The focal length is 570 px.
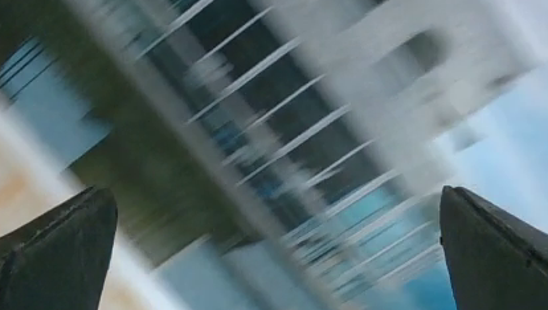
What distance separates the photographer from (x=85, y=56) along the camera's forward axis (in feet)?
0.82

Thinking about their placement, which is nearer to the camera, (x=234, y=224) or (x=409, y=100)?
(x=409, y=100)

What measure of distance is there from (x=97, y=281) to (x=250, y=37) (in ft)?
0.45

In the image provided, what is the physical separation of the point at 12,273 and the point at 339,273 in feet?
0.66

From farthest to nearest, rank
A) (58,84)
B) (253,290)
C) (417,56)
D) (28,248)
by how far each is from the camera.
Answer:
1. (253,290)
2. (58,84)
3. (417,56)
4. (28,248)

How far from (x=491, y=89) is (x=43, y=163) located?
0.677 ft

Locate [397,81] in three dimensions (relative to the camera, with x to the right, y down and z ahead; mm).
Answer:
(52, -31, 241)

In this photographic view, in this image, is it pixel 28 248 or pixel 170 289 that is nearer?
pixel 28 248

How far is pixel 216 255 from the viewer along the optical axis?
0.28 meters

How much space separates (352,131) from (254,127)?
43 mm

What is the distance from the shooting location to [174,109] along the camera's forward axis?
0.838 ft

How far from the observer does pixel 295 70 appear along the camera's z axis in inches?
9.60

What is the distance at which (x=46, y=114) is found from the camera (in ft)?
0.86

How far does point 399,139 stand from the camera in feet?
0.82

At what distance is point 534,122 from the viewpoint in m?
0.24

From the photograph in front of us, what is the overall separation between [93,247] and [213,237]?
14.6cm

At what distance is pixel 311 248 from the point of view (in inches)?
10.67

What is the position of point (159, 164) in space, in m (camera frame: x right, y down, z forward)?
(-0.053, 0.004, 0.265)

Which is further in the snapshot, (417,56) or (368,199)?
(368,199)

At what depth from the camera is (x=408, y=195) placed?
257mm

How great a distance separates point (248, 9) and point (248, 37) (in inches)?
0.46

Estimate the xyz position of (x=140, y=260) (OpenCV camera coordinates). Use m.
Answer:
(-0.065, 0.051, 0.284)

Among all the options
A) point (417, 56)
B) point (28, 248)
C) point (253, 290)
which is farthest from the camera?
point (253, 290)
